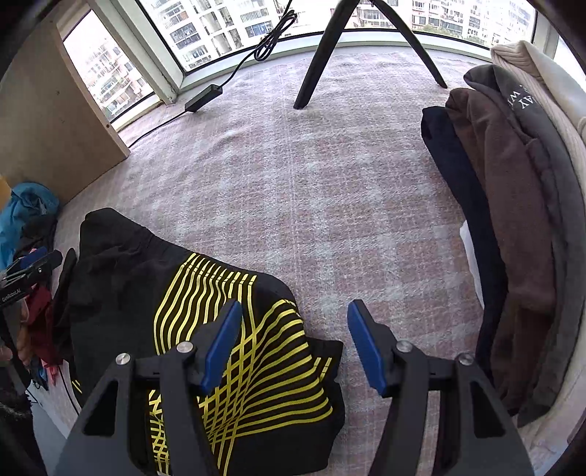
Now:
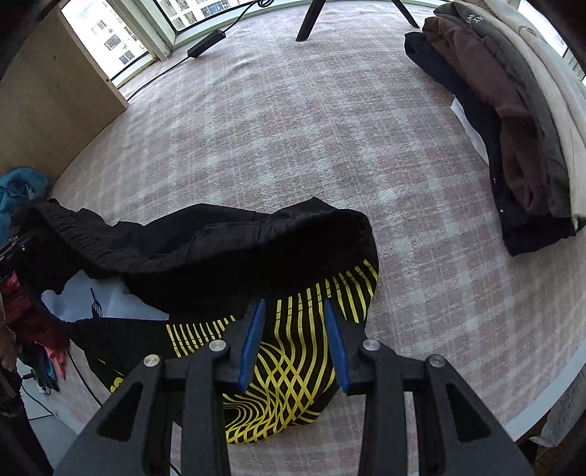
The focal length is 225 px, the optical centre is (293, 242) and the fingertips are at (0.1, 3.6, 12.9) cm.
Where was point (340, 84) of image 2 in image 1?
[324, 188]
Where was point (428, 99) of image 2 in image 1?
[434, 214]
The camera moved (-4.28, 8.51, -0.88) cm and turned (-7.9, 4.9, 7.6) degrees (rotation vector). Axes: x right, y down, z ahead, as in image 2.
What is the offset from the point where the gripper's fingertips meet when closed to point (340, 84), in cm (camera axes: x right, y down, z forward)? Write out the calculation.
Same point in image 1: (324, 188)
Lens distortion: too large to triangulate
Estimated depth: about 17.5 cm
Right of the camera: about 4.6 cm
Down from the camera: about -15.3 cm
From the fingertips = (right, down, depth) - fingertips = (4.6, -15.3, 17.5) - (0.1, 3.6, 12.9) = (4.5, -18.9, 4.6) cm
Between the fingers? no
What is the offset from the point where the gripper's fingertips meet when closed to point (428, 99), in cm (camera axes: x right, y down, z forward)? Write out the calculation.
Same point in image 1: (434, 214)
Lens distortion: too large to triangulate
Estimated depth: about 15.6 cm
Right of the camera: about 13.2 cm
Down from the camera: about -13.9 cm
From the fingertips = (right, down, depth) - fingertips = (13.2, -13.9, 15.6) - (0.1, 3.6, 12.9) = (13.1, -17.5, 2.7) cm
Between the fingers? no
